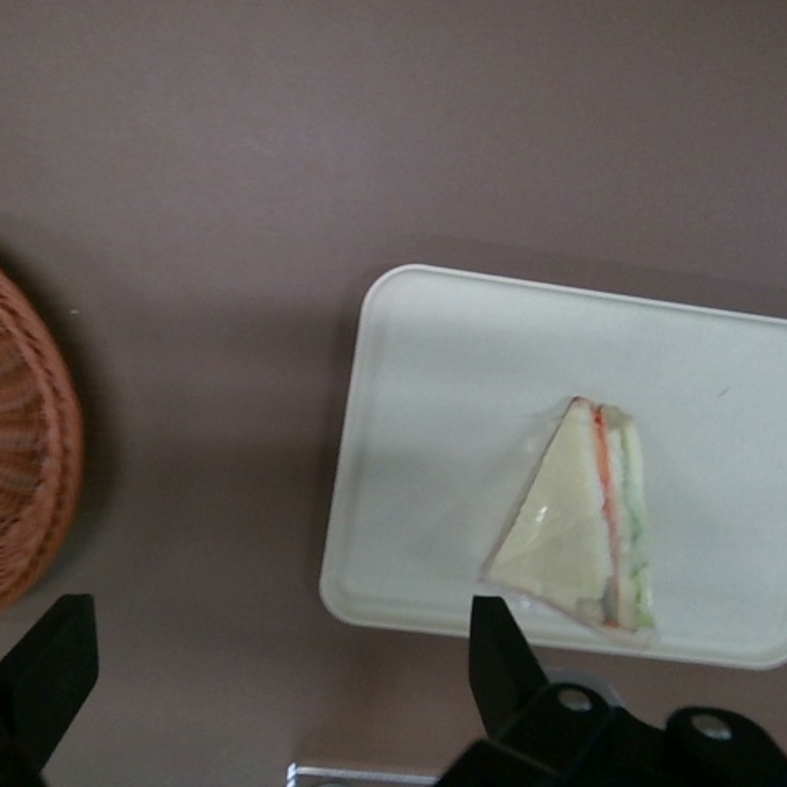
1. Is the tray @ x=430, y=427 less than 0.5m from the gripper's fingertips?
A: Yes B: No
A
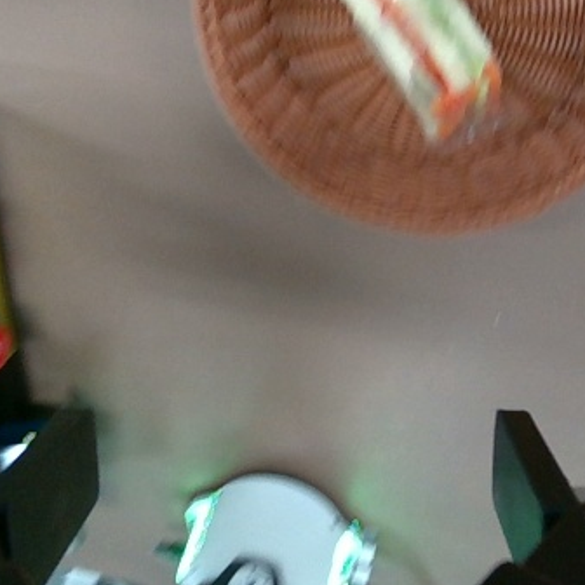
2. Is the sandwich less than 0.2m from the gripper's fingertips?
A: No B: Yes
A
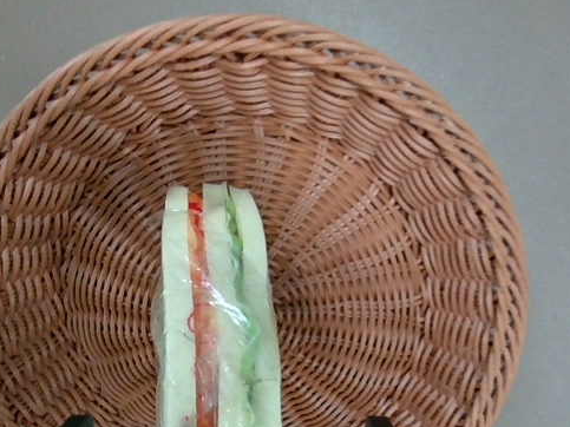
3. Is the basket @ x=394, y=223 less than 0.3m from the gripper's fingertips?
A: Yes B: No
A
